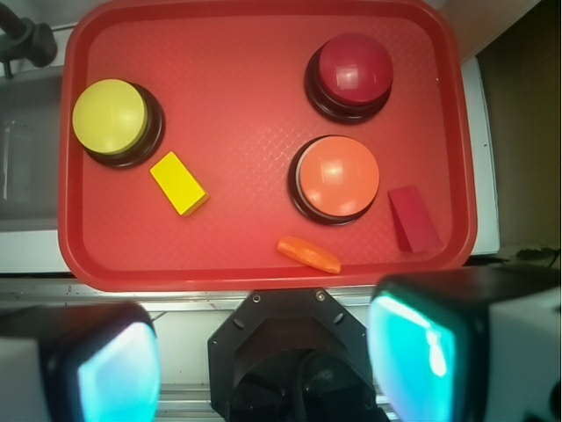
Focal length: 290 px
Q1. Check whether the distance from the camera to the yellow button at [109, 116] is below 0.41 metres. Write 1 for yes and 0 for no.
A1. 1

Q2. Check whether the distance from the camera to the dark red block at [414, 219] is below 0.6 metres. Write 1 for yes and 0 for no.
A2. 1

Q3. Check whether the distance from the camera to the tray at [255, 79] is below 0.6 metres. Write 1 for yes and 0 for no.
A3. 1

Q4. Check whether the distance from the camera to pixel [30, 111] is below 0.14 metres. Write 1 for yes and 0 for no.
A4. 0

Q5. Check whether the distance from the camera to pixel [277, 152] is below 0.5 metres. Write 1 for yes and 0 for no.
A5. 1

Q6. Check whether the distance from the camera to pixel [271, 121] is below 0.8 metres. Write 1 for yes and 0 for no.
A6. 1

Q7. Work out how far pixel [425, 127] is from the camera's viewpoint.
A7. 0.31 metres.

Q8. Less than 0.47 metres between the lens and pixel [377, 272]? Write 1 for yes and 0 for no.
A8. 1

